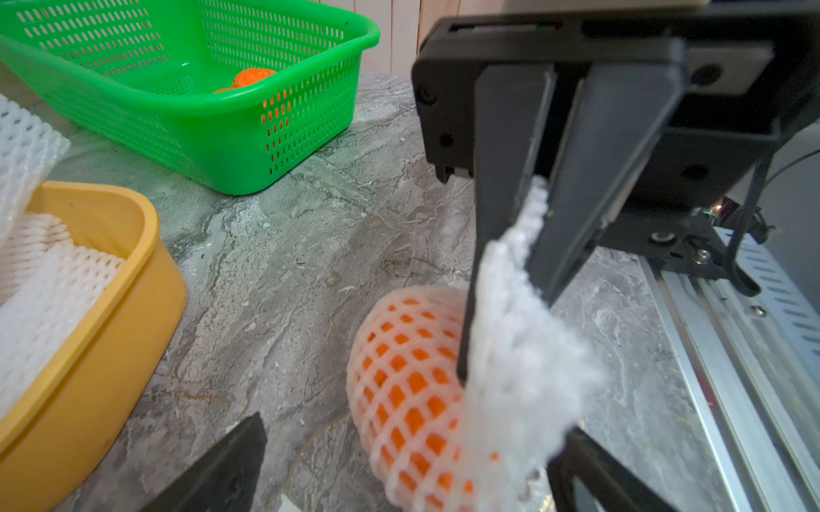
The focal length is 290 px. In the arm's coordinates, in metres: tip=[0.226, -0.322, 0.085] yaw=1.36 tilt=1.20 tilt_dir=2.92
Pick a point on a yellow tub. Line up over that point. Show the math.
Yellow tub: pixel (64, 443)
Going straight down, the gripper lands at: (399, 464)
Error right in the image ≈ -0.135 m
Error up in the image ≈ 0.000 m
Image right, in the arm's axes = (cos(yaw), sin(yaw)) = (cos(1.36), sin(1.36)) = (0.209, 0.978)
Image up, in the arm's axes = (-sin(yaw), cos(yaw)) = (-0.978, 0.209)
Move = error right × image right + error up × image up = -0.135 × (0.209, 0.978) + 0.000 × (-0.978, 0.209) = (-0.028, -0.132) m
Goal = tip + move = (0.226, -0.322) + (-0.028, -0.132) = (0.198, -0.454) m
Length of the move = √((-0.028)² + (-0.132)²) = 0.135 m
Already lined up (within 0.02 m)? 0.135 ≥ 0.02, so no
